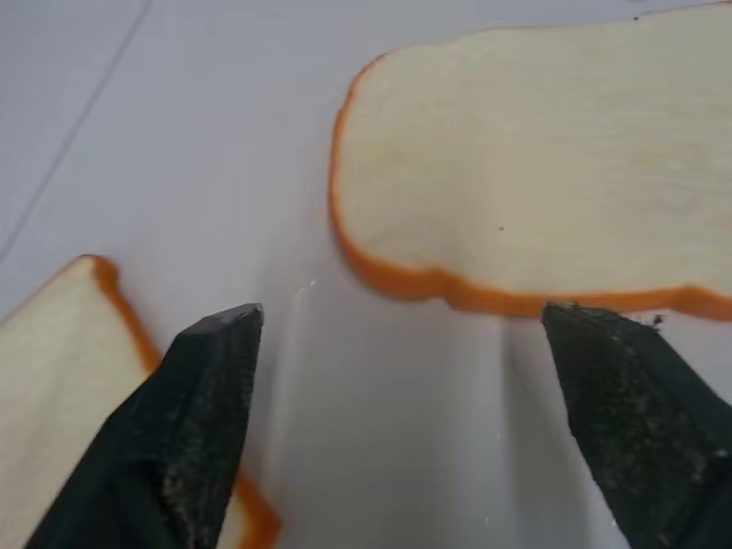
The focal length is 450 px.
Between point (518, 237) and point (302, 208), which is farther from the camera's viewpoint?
point (302, 208)

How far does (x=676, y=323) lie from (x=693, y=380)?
0.237 ft

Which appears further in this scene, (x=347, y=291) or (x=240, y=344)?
(x=347, y=291)

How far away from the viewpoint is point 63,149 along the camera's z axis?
209 mm

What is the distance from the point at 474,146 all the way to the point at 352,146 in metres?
0.043

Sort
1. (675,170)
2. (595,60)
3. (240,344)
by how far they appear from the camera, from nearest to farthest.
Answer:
(240,344) → (675,170) → (595,60)

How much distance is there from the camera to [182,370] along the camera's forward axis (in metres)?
0.068

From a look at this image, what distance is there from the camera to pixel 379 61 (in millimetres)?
182

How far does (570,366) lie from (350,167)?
102 millimetres

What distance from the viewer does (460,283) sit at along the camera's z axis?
0.133m

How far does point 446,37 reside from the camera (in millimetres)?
184

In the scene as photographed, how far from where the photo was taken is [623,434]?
70 mm

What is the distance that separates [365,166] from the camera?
0.522ft

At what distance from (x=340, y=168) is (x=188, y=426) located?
0.115m

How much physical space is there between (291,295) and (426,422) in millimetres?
59

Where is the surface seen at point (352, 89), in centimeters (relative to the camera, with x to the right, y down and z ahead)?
(-0.5, -7.3, 17.6)

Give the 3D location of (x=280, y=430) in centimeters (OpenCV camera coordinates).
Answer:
(-2.4, 4.4, 13.1)

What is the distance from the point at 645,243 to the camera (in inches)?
4.99

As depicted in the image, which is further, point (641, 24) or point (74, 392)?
point (641, 24)

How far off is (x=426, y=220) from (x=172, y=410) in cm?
10.2

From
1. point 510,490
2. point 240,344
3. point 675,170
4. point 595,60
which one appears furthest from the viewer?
point 595,60

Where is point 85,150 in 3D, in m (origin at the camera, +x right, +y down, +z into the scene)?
(-0.128, -0.058, 0.206)

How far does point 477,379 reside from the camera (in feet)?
0.419
